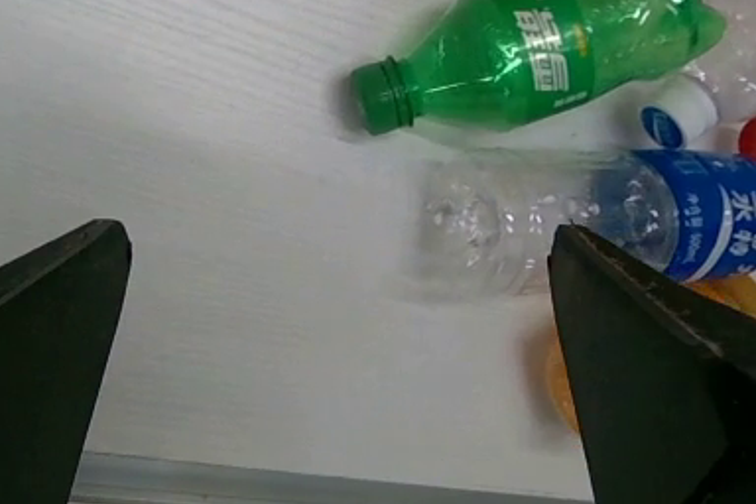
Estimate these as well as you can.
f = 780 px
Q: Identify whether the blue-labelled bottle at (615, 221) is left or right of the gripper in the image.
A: Right for the blue-labelled bottle at (615, 221).
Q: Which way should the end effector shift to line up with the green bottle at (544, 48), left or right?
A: Right, as far as I can tell.
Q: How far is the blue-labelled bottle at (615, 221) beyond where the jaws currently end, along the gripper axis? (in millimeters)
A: That'd be 125mm.
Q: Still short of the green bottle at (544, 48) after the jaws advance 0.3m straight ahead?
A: No.
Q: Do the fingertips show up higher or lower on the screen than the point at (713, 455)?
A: In the picture, the fingertips appear higher than the point at (713, 455).
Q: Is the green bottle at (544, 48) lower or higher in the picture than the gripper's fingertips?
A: In the picture, the green bottle at (544, 48) appears higher than the gripper's fingertips.
